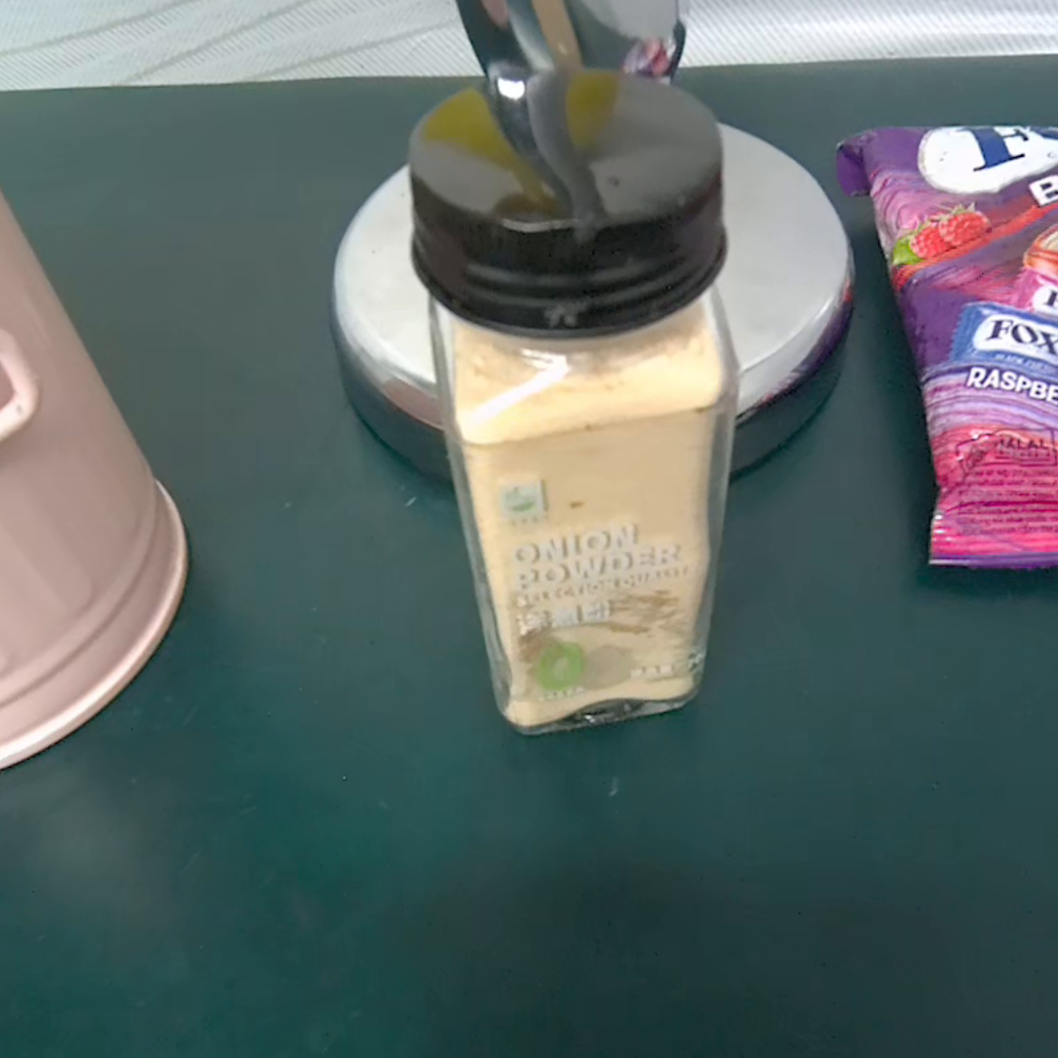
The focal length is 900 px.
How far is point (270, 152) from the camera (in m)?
0.35
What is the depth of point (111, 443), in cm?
20.1
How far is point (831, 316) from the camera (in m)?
0.25
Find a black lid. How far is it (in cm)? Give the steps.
Location: (525, 262)
Opposite edges: (413, 209), (720, 196)
Size in the image = √((720 − 413)² + (209 − 196)²) = 307 px
Real size ≈ 4.5 cm
Distance from the camera = focal length × real size / size in the image = 900 × 4.5 / 307 = 13.2 cm
